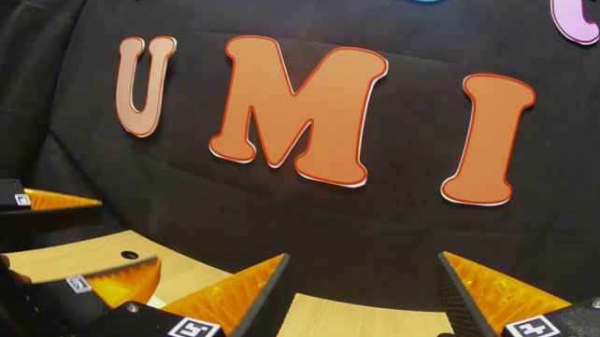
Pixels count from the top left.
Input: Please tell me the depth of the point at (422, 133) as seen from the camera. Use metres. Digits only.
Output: 0.56
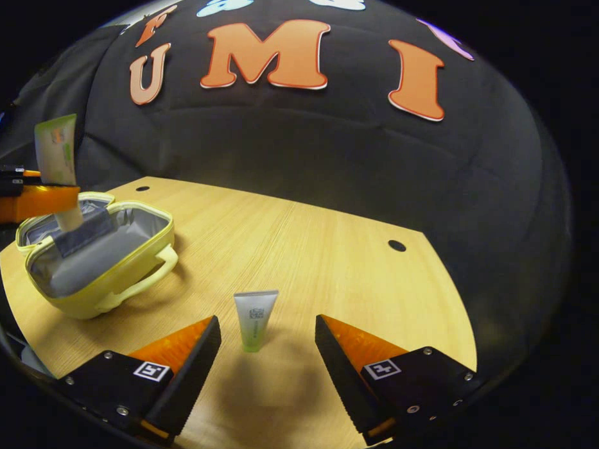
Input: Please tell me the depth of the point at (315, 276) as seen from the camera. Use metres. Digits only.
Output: 0.36
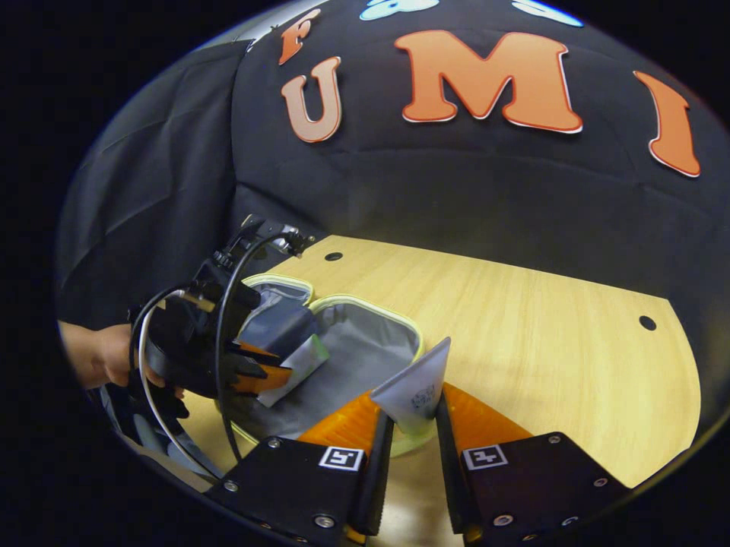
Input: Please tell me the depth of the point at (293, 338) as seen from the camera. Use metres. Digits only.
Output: 0.37
